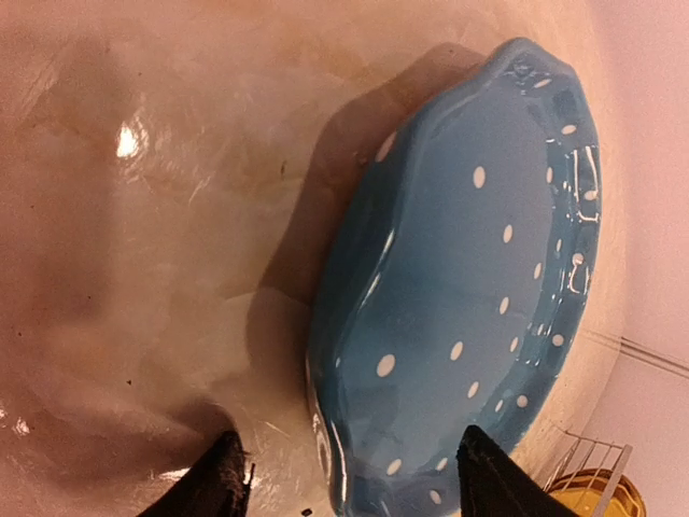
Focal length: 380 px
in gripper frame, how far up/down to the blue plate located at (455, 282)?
Up by 28mm.

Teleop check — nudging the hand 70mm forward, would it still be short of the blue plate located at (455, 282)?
No.

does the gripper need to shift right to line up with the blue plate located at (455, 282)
Yes.

